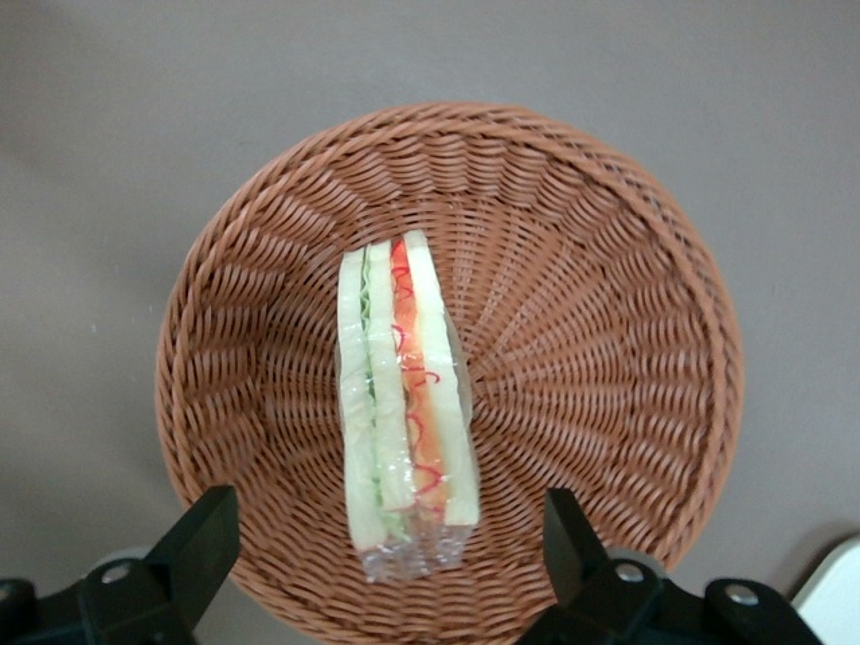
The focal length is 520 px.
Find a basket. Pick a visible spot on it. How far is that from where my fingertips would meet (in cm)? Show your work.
Where the fingertips would meet: at (394, 496), depth ~ 16.3 cm
Basket: at (591, 311), depth ~ 29.5 cm
Ahead = object depth - fingertip depth = 29.5 - 16.3 = 13.2 cm
Right of the fingertips ~ 10.2 cm
Down from the fingertips ~ -6.3 cm
Distance = sqrt(ahead**2 + right**2 + down**2) = sqrt(13.2**2 + 10.2**2 + (-6.3)**2) = 17.8 cm
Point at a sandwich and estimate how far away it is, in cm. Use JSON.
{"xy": [403, 402], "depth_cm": 21.2}
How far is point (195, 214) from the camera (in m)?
0.296
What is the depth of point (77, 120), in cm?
28.7
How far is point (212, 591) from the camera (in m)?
0.133
